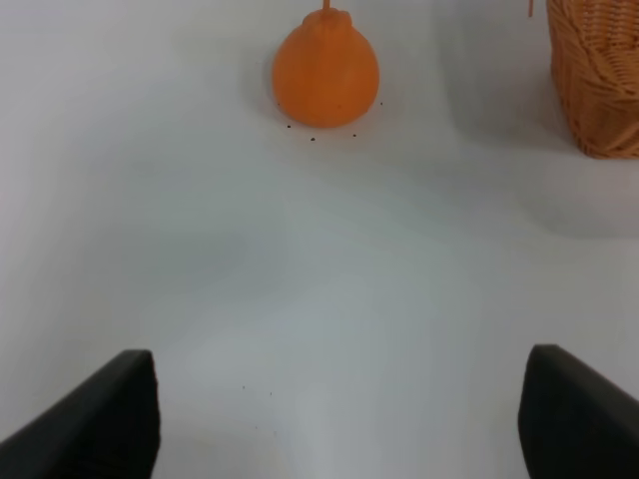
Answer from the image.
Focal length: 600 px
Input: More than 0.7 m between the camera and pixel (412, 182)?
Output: no
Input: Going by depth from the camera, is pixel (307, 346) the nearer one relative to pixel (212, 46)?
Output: yes
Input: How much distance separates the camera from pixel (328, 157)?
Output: 0.478 m
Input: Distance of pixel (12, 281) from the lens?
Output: 0.418 m
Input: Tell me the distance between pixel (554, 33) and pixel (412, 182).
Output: 0.153 m
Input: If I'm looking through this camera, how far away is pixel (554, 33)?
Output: 0.460 m
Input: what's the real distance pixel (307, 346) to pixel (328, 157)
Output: 0.160 m
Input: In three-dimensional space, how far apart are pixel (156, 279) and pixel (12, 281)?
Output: 0.097 m
